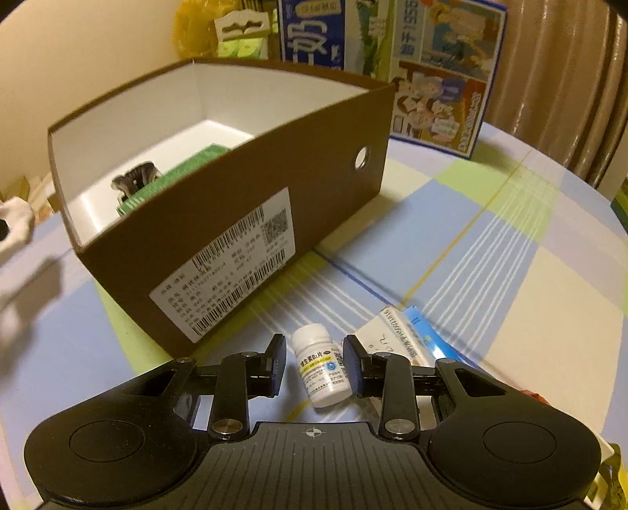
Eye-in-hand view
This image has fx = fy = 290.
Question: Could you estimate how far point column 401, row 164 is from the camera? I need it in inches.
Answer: 12 in from the camera.

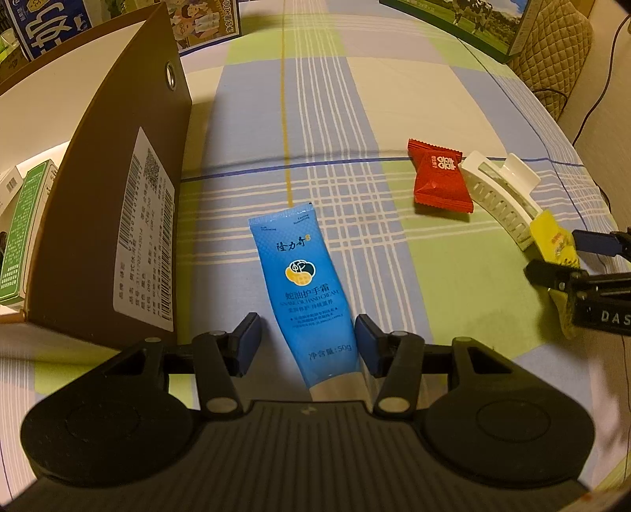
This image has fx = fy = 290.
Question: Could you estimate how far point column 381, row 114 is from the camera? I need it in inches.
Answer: 9 in from the camera.

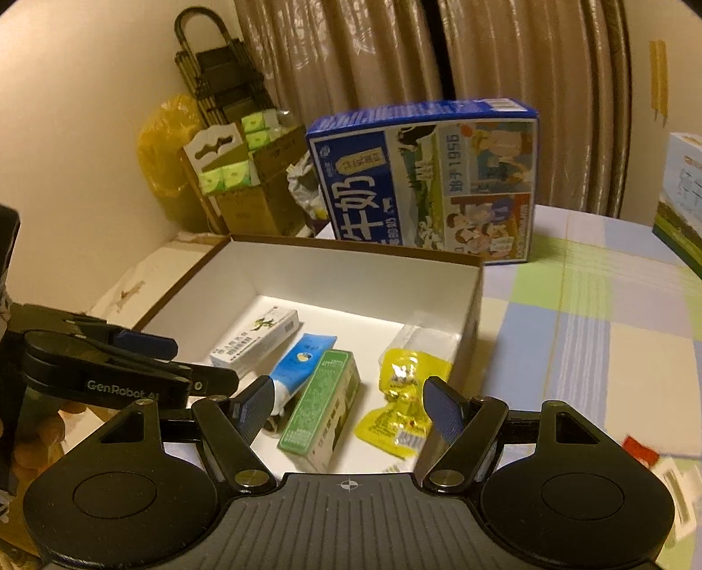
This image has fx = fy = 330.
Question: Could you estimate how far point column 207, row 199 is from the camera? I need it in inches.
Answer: 49 in from the camera.

